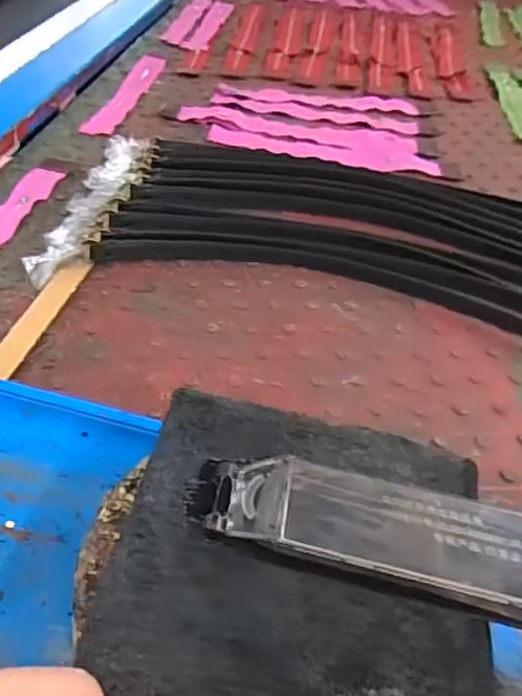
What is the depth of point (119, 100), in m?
0.81
